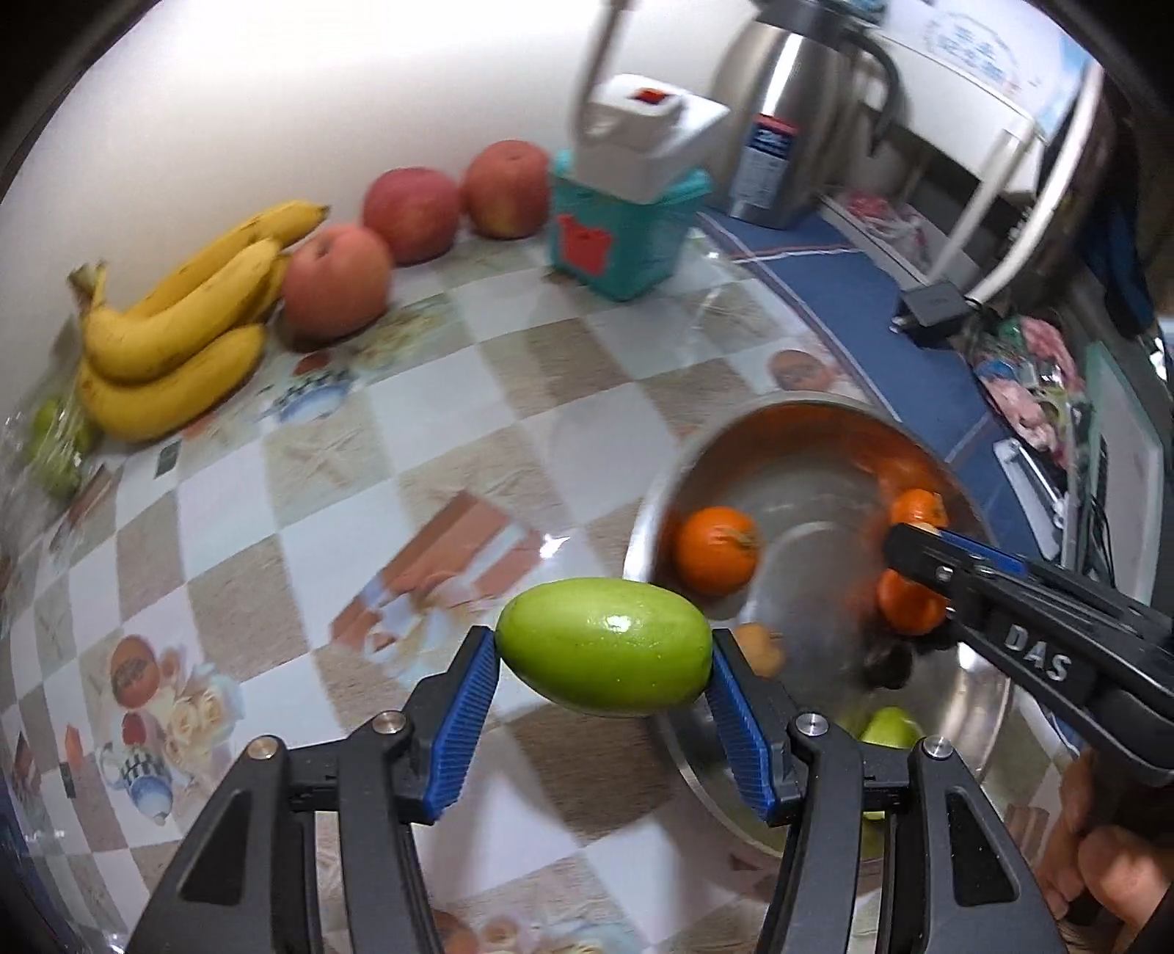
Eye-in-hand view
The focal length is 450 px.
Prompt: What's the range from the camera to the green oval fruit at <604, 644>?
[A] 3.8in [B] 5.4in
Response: A

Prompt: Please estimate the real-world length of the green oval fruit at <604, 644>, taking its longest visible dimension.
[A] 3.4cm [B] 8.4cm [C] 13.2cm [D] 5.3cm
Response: D

